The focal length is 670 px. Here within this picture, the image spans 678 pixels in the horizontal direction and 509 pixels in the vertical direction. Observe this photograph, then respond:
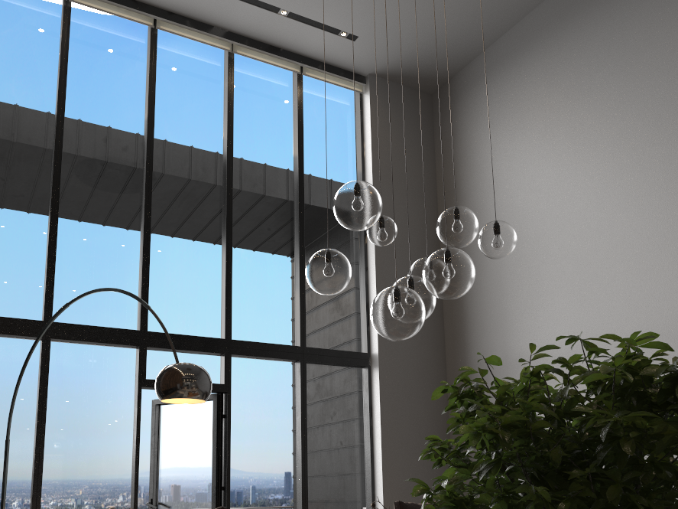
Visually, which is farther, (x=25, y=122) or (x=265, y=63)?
(x=265, y=63)

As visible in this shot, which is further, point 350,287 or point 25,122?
point 350,287

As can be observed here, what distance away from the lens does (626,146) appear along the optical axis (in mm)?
6235

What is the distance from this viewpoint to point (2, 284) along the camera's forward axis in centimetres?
593

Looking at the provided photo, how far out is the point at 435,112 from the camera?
351 inches

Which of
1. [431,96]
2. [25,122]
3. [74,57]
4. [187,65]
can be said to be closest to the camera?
[25,122]

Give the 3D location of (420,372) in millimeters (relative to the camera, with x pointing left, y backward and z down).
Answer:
(-935, -7614, 1349)

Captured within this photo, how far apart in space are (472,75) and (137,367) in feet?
16.9

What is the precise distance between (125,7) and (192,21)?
696 millimetres

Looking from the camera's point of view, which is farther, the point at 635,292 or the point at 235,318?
the point at 235,318

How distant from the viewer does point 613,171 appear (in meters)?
6.30

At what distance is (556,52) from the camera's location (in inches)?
284

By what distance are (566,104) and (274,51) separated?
3.26 metres

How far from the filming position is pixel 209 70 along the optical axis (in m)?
7.76

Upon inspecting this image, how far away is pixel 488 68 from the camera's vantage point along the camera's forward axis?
814 cm

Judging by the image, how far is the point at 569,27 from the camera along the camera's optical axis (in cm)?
714

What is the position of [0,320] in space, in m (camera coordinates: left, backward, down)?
(2.93, -5.72, 0.56)

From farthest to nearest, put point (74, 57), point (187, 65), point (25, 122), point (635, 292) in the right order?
point (187, 65) → point (74, 57) → point (25, 122) → point (635, 292)

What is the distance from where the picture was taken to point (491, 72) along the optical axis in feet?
26.5

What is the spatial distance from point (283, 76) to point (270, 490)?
15.6 ft

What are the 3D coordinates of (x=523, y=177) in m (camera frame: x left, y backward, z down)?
(-1.94, -7.30, -0.79)

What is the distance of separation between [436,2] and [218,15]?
2.30 meters

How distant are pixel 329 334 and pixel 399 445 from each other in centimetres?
146
